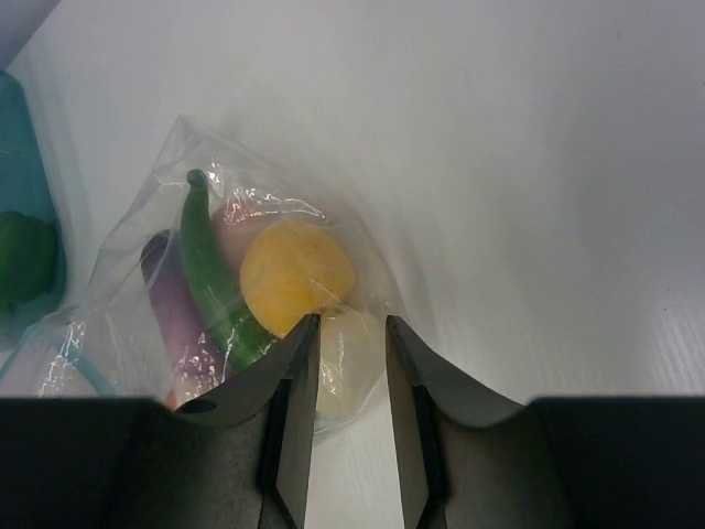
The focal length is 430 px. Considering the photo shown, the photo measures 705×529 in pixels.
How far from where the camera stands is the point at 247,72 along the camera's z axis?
1.014 feet

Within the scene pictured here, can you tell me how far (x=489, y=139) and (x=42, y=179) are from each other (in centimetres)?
49.1

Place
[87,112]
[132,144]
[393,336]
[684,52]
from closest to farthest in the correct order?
[393,336]
[684,52]
[132,144]
[87,112]

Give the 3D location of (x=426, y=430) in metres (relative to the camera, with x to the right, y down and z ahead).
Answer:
(0.011, 0.025, 0.067)

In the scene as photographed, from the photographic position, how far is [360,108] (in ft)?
0.848

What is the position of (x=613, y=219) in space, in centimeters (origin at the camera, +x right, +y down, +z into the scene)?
(11.3, -2.2, 18.9)

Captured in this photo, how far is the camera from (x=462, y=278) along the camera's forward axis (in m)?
0.225

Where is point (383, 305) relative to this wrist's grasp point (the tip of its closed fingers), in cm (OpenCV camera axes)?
(1.7, 0.1, 9.5)

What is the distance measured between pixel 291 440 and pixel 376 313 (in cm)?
16.0

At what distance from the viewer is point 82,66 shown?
1.424 feet

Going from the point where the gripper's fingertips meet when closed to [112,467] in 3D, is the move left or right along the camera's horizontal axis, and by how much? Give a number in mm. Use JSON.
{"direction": "left", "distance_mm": 16}

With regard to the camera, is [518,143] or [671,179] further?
[518,143]

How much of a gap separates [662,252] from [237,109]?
27.8 centimetres

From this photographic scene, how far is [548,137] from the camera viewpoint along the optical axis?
203 millimetres

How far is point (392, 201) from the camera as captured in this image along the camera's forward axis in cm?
24.6

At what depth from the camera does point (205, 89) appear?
1.095 ft

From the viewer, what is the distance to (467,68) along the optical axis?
224 millimetres

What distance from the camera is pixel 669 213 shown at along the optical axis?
0.178 m

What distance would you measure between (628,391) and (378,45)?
0.731 ft

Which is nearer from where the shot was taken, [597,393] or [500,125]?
[597,393]

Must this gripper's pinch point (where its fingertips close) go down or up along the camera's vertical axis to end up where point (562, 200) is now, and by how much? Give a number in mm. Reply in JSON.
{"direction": "up", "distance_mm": 52}

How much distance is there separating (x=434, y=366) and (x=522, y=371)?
131 millimetres

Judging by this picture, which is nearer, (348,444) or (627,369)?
(627,369)

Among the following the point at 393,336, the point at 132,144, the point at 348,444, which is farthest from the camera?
the point at 132,144

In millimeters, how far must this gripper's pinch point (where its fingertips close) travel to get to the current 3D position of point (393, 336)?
28

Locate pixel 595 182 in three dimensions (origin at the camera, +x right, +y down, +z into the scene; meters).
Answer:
(0.107, -0.039, 0.192)

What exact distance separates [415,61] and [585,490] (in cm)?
24.8
